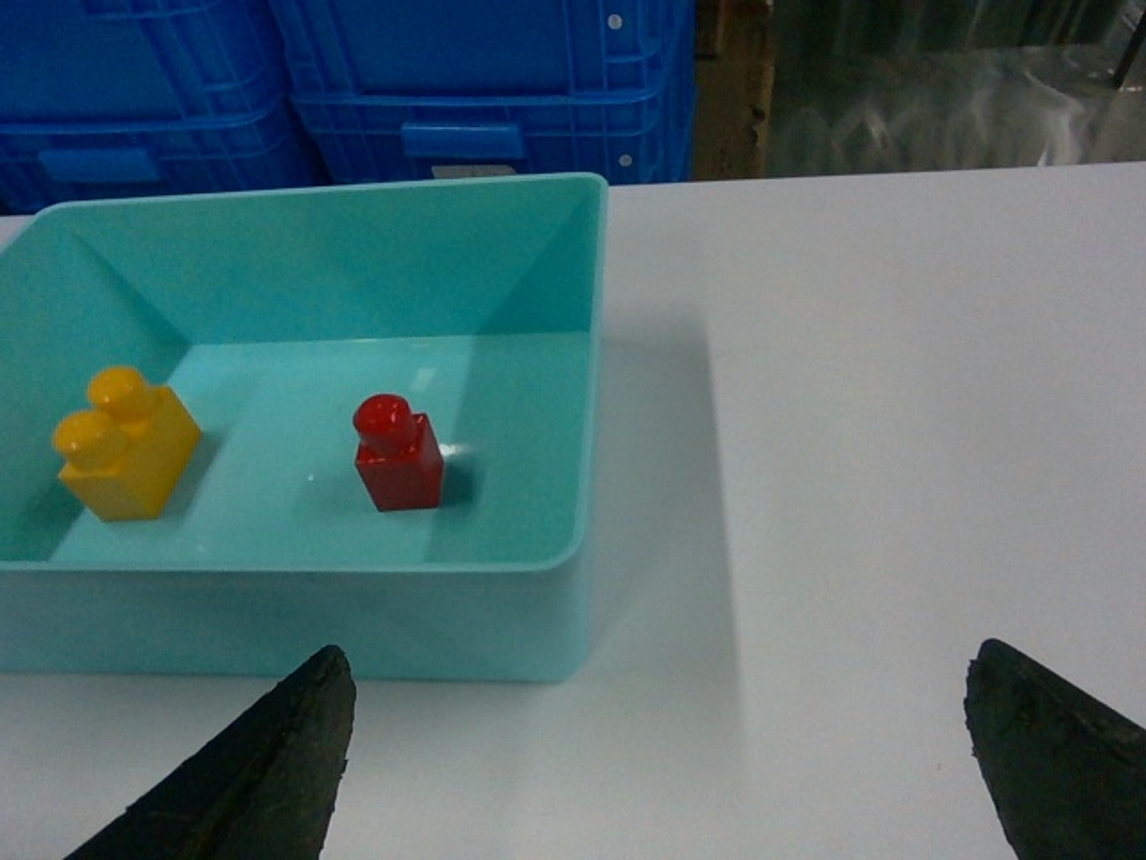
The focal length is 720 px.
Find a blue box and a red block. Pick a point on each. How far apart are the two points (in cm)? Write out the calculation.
Blue box: at (455, 305), depth ≈ 41.9 cm
Red block: at (400, 464), depth ≈ 33.1 cm
Offset in the image plane ≈ 9.2 cm
Depth offset = 41.9 - 33.1 = 8.8 cm
Total distance = √(offset in the image plane² + depth offset²) = √(9.2² + 8.8²) = 12.7 cm
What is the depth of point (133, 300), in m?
0.426
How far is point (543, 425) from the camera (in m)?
0.378
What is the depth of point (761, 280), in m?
0.454
